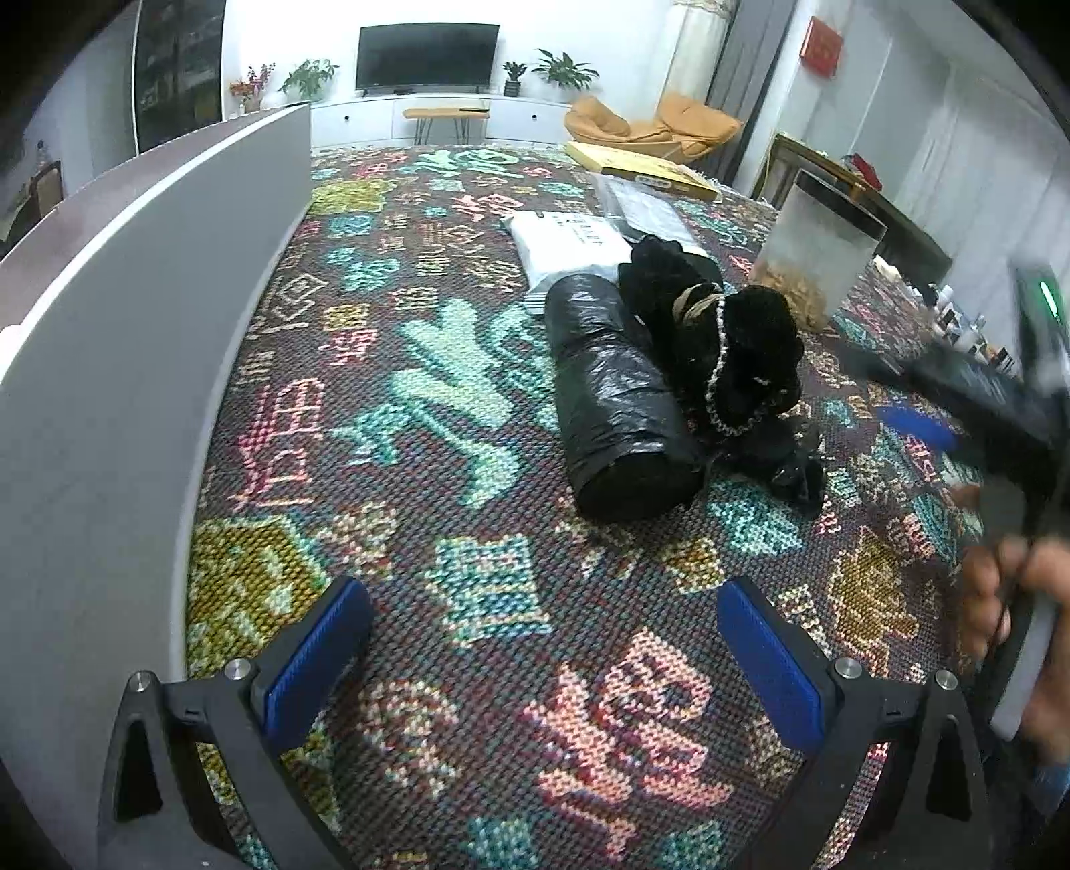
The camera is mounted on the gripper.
Assess: is the black plastic-bag roll narrow enough for a finger spread of 20 mm? (Y/N) N
Using the wrist camera's axes, express the position of the black plastic-bag roll at (633, 457) relative to the patterned woven cloth at (552, 702) as left/right, up/down and forward/back distances. (in mm) Positive means left and down and forward. (-23, -71, 9)
